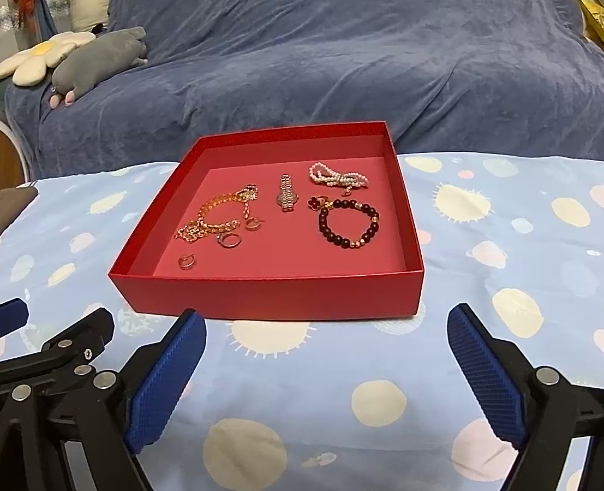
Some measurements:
Checking: how far is the spot at (259, 296) from my camera right now? Report lengths in cm.
approx. 22.9 centimetres
Say which is nearer to the lens: the spot at (289, 143) or the spot at (378, 349).
the spot at (378, 349)
Can you tell how far the spot at (159, 77) is from the camera? Report lengths in cm.
approx. 90.2 centimetres
From the camera, how far is the spot at (381, 115)? Report lengths in cm.
approx. 76.1 centimetres
Which object has the greater depth, the spot at (143, 459) or the spot at (371, 25)?
the spot at (371, 25)
How long would a straight line from the spot at (259, 296) to the spot at (381, 115) be? Report lengths in cm.
approx. 67.5 centimetres
